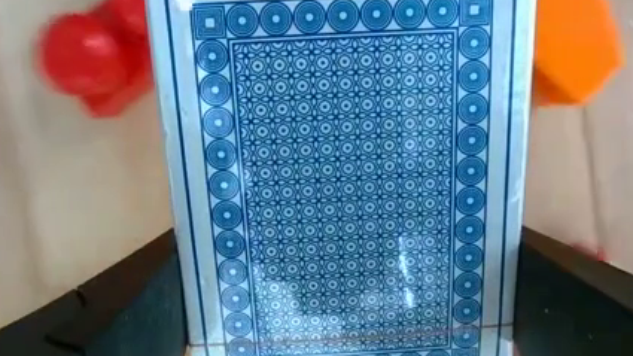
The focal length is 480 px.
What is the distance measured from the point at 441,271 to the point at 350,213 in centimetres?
2.1

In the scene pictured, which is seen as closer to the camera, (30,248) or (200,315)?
(200,315)

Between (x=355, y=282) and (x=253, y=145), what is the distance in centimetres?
3.2

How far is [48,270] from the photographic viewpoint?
0.201 meters

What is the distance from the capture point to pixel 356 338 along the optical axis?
0.096 metres

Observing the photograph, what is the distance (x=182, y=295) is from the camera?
9.1 centimetres

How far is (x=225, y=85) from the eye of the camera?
0.268ft

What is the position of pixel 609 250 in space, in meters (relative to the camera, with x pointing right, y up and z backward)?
(0.114, -0.028, -0.190)

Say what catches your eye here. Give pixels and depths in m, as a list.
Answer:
- card deck (347, 172): 0.087 m
- orange wedge (574, 24): 0.149 m
- red block (90, 52): 0.152 m

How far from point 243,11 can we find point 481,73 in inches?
1.63

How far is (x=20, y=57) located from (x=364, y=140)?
16.9cm

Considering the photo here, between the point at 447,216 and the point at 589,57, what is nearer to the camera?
the point at 447,216

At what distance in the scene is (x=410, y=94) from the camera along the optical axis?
83 mm

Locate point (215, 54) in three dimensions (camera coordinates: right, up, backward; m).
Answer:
(-0.017, 0.020, -0.080)

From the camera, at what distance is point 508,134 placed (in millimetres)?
86

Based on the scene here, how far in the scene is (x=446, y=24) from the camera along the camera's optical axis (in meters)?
0.080

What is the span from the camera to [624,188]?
186 millimetres

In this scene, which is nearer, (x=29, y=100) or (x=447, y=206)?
(x=447, y=206)
